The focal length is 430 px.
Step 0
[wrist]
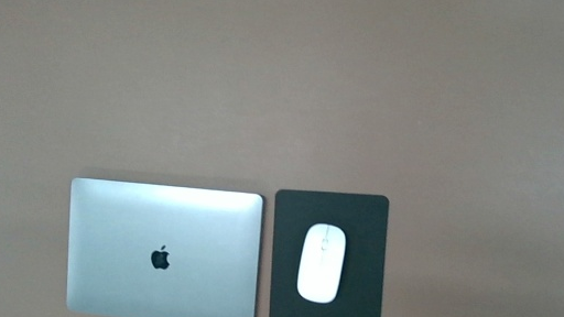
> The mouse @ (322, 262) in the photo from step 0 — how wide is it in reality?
0.059 meters
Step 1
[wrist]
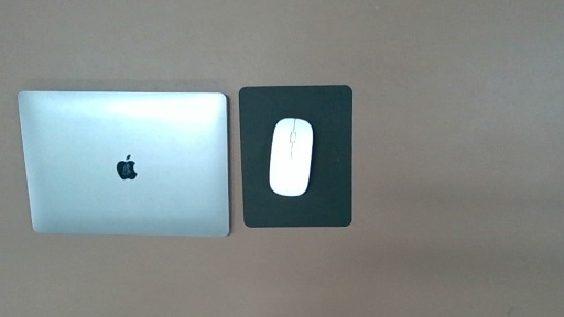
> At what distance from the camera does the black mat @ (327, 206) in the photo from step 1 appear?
0.647 meters
